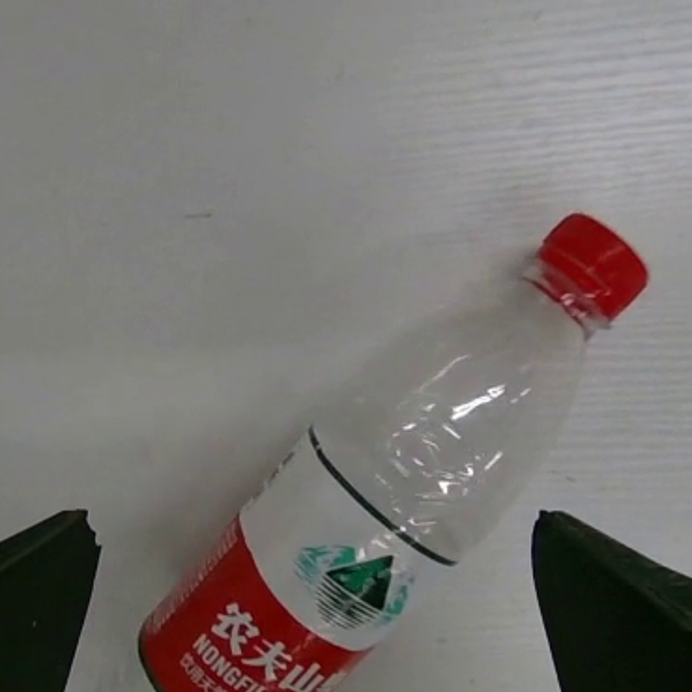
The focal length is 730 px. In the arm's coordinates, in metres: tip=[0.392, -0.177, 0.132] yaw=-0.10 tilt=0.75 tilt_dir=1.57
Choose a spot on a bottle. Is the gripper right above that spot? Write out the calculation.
Bottle: at (404, 472)
Where the gripper would land: (336, 473)
Gap right in the picture: about 0.019 m
Gap up in the picture: about 0.001 m
Picture right, in the arm's axes = (cos(yaw), sin(yaw)) = (cos(-0.10), sin(-0.10)) = (0.995, -0.100)
Picture up, in the arm's axes = (-sin(yaw), cos(yaw)) = (0.100, 0.995)
Move = gap right * picture right + gap up * picture up = 0.019 * (0.995, -0.100) + 0.001 * (0.100, 0.995) = (0.019, -0.001) m
Target = tip + move = (0.392, -0.177) + (0.019, -0.001) = (0.411, -0.178) m
Length of the move = sqrt(0.019^2 + (-0.001)^2) = 0.019 m
Lined up (within 0.02 m)? 0.019 < 0.02, so yes
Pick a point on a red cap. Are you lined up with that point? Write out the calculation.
Red cap: at (601, 266)
Where the gripper would land: (336, 473)
Gap right in the picture: about 0.074 m
Gap up in the picture: about 0.058 m
Picture right, in the arm's axes = (cos(yaw), sin(yaw)) = (cos(-0.10), sin(-0.10)) = (0.995, -0.100)
Picture up, in the arm's axes = (-sin(yaw), cos(yaw)) = (0.100, 0.995)
Move = gap right * picture right + gap up * picture up = 0.074 * (0.995, -0.100) + 0.058 * (0.100, 0.995) = (0.079, 0.050) m
Target = tip + move = (0.392, -0.177) + (0.079, 0.050) = (0.471, -0.127) m
Length of the move = sqrt(0.079^2 + 0.050^2) = 0.093 m
Lined up (within 0.02 m)? 0.093 >= 0.02, so no
